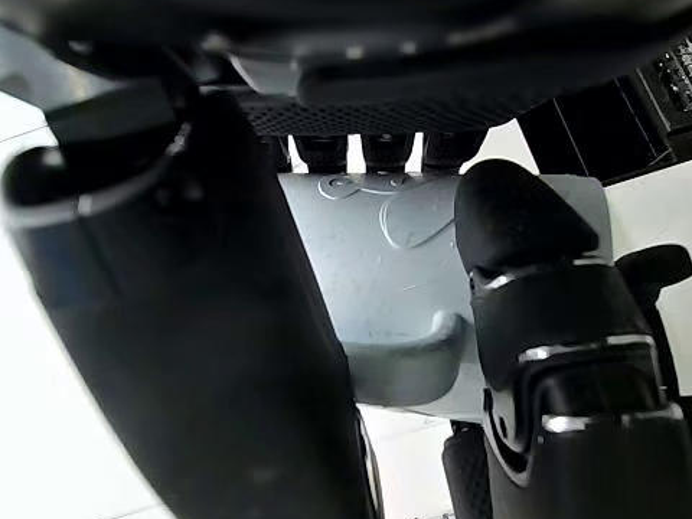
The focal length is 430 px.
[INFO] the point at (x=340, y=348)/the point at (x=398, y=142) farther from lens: The point at (x=398, y=142).
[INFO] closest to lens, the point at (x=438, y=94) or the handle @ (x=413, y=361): The point at (x=438, y=94).
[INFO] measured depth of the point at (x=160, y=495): 0.065m.
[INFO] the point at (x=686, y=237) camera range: 0.296m.
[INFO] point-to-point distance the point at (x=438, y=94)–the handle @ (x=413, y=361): 0.051m.
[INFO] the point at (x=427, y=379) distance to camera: 0.088m.
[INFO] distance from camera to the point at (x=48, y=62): 0.050m.
